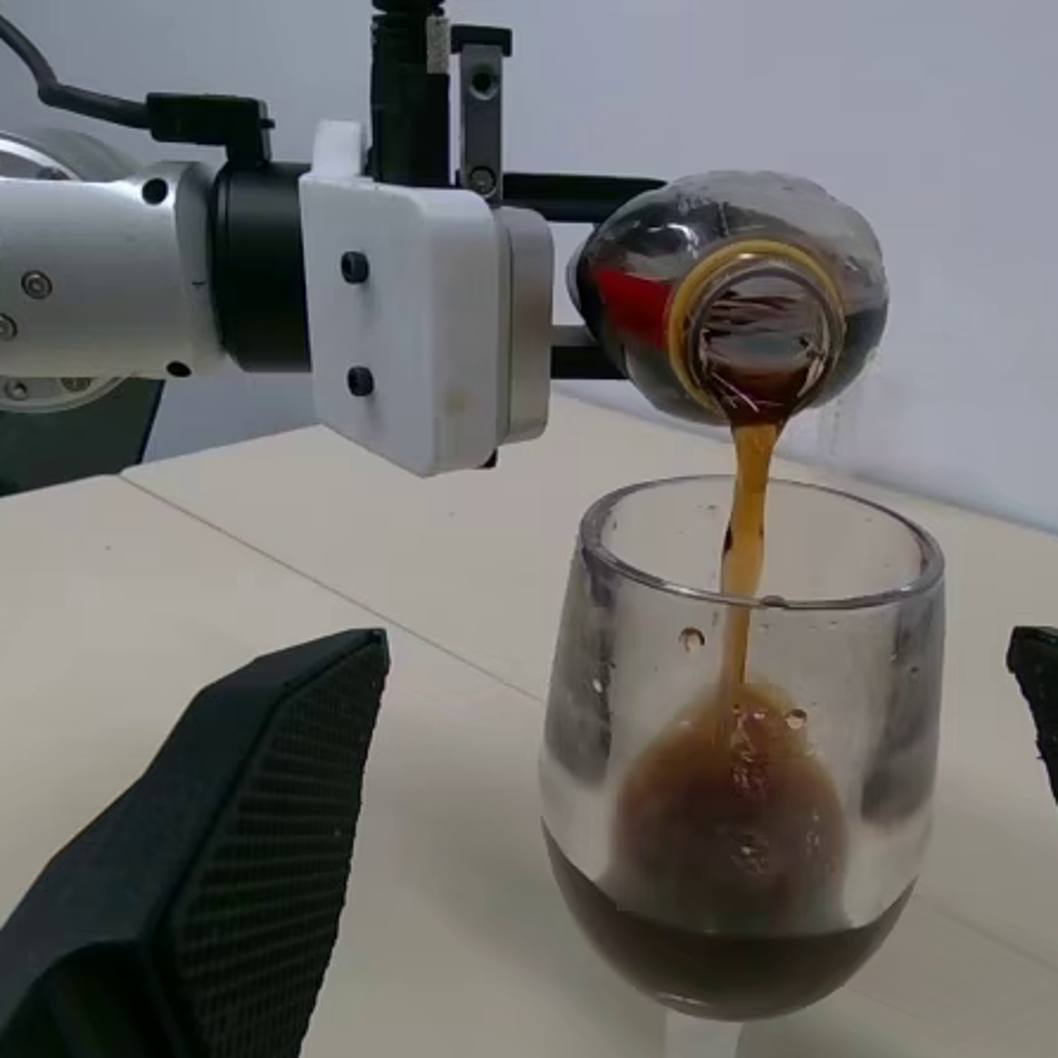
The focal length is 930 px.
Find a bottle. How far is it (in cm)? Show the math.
Pixel: (729, 285)
Edge pixels: (615, 359), (870, 226)
Span in pixels = √((870 - 615)² + (359 - 226)²) = 288 px
Actual span ≈ 5.2 cm
Distance = focal length · actual span / span in pixels = 930 · 5.2 / 288 = 16.8 cm
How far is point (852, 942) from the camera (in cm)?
16.3
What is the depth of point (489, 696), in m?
0.410
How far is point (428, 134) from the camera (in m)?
0.166
